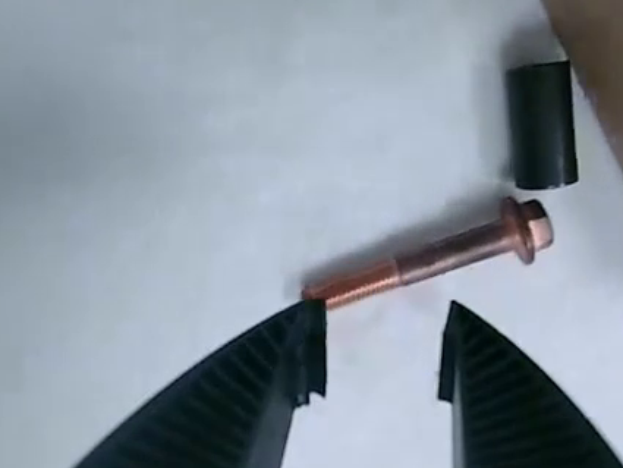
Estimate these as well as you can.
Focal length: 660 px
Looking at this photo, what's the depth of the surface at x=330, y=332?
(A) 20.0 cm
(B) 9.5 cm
(A) 20.0 cm

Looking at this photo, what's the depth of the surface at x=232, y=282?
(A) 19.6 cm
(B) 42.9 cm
(A) 19.6 cm

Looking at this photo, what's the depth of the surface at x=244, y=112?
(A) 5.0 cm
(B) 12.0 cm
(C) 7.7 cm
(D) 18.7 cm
(D) 18.7 cm

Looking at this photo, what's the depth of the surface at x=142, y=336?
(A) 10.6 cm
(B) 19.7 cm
(B) 19.7 cm

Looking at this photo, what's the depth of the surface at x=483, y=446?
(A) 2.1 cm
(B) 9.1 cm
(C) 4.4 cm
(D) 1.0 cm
(B) 9.1 cm

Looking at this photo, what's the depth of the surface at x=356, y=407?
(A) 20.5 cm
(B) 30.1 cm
(A) 20.5 cm

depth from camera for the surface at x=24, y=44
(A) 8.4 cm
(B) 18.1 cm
(B) 18.1 cm

